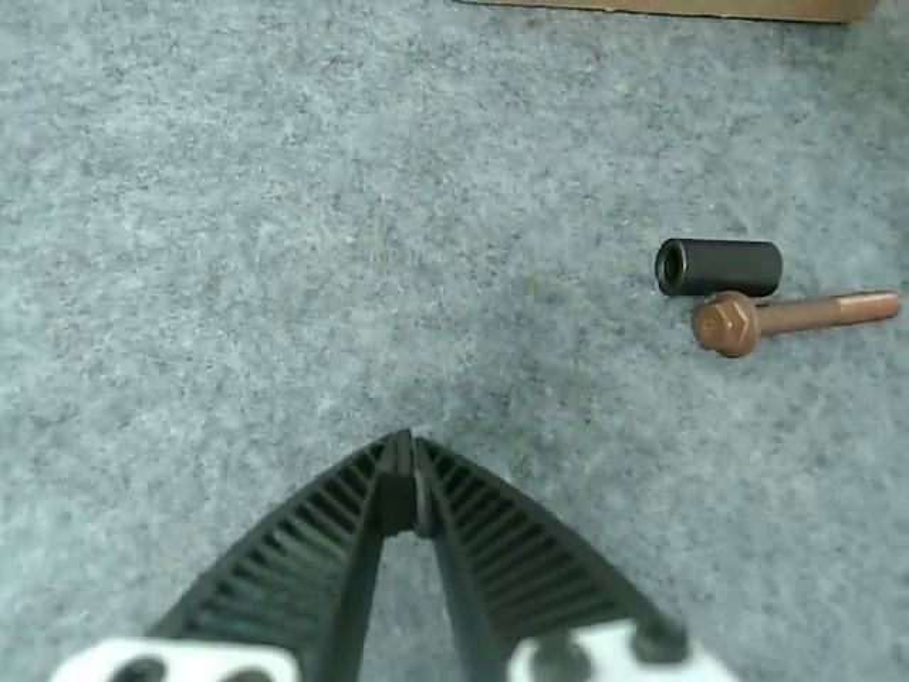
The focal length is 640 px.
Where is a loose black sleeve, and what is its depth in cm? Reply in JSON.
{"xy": [717, 269], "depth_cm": 19.6}
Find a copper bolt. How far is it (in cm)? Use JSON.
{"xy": [791, 314], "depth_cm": 19.9}
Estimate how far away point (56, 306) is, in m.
0.175
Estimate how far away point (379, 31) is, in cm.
23.6
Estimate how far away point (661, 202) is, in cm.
22.4
